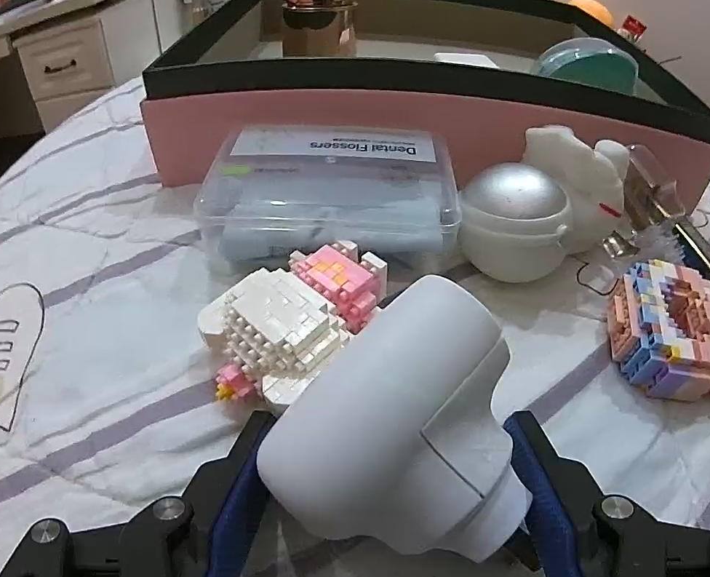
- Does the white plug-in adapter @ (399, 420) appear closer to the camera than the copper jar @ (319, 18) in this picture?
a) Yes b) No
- a
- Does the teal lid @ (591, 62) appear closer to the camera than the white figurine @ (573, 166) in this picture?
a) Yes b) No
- b
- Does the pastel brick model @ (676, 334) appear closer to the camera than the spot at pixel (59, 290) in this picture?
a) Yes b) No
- a
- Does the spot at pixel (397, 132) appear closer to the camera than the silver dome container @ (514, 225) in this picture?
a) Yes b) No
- b
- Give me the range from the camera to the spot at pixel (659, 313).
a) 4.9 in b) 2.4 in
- a
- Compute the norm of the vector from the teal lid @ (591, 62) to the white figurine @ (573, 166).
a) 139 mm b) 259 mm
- a
